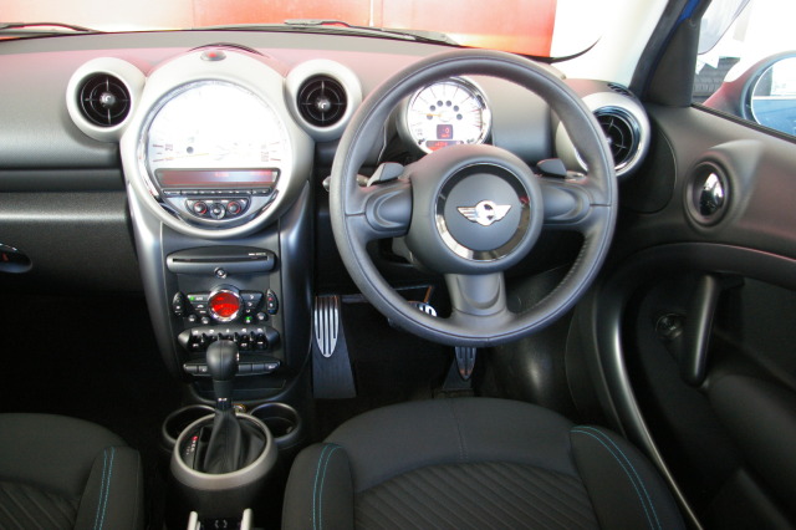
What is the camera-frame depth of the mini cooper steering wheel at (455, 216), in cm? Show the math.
Edge pixels: (472, 49), (472, 347)
Physical span across the line of sight ≈ 38.2 cm
Apparent span = 347 − 49 = 298 px
Focal length ≈ 660 px
Depth = focal length × physical span / apparent span = 660 × 38.2 / 298 = 84.6 cm
